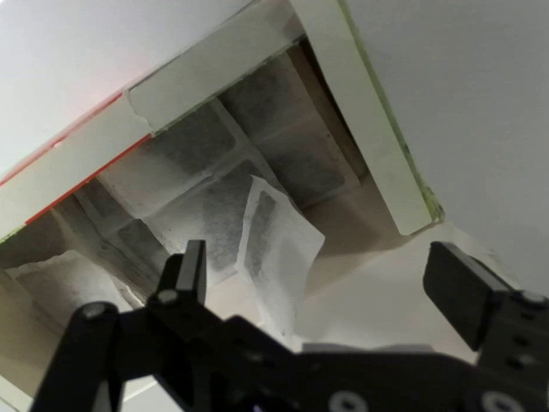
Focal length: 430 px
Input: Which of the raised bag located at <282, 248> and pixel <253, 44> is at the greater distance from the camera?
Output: The raised bag located at <282, 248>
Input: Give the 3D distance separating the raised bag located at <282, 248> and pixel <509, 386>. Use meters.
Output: 0.140 meters
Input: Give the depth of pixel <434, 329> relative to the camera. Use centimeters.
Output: 23.2 centimeters
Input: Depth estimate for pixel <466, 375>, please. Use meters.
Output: 0.091 meters
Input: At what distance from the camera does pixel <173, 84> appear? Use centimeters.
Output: 16.4 centimeters
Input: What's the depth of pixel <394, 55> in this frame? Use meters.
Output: 0.310 meters
